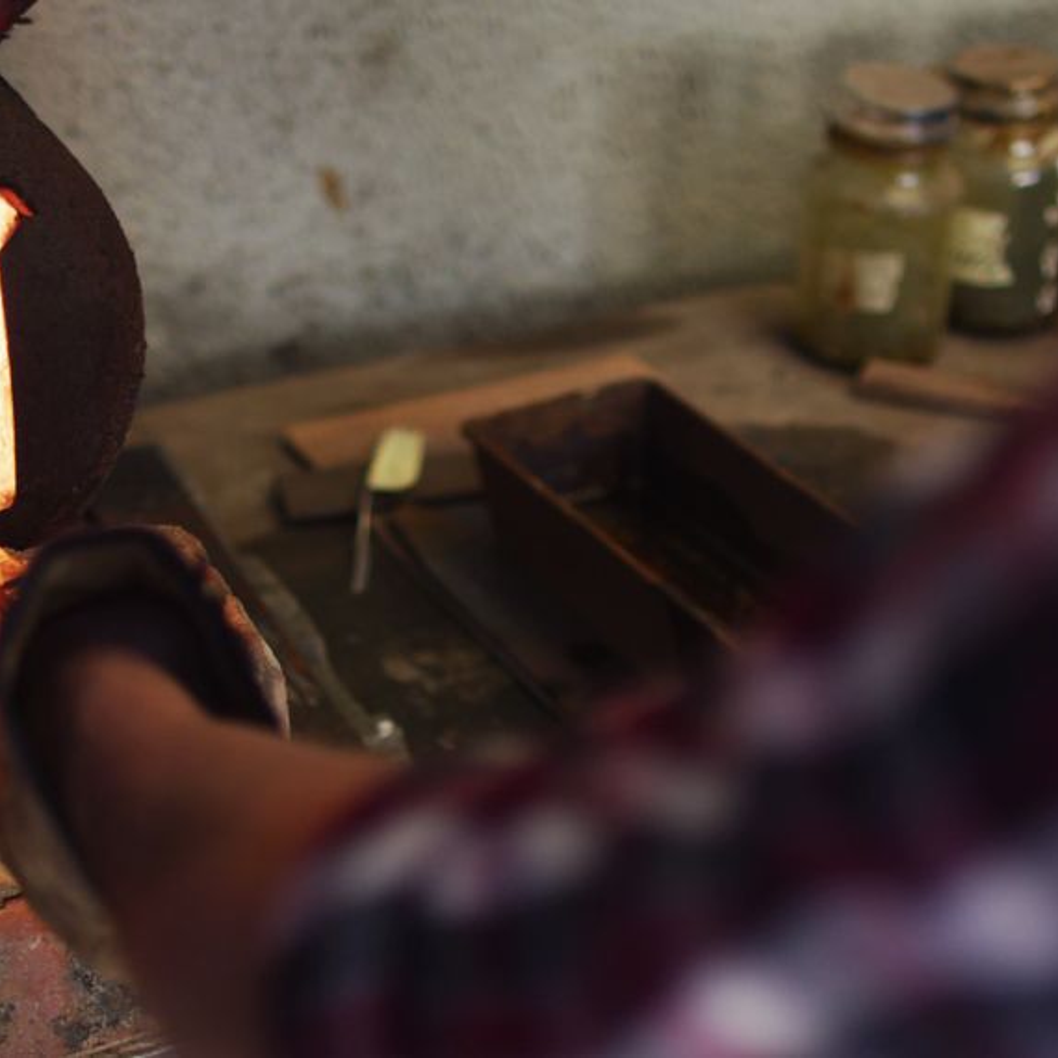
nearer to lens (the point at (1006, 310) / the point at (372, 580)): point at (372, 580)
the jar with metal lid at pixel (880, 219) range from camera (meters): 1.85
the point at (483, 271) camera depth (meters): 1.96
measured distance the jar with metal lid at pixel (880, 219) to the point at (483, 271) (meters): 0.27
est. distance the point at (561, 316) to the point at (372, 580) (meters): 0.37
